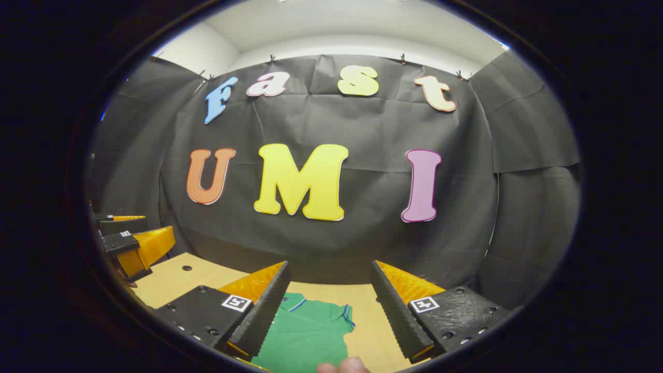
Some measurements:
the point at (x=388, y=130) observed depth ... 61 cm
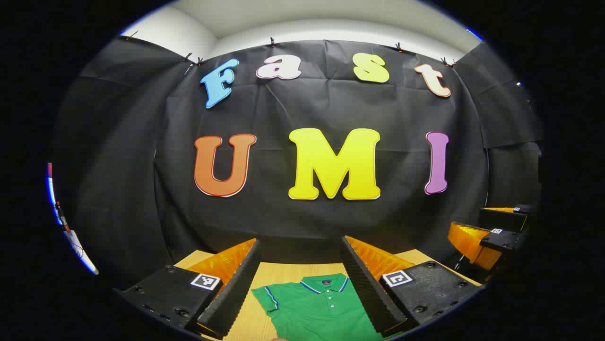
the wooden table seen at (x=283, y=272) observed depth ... 42 cm
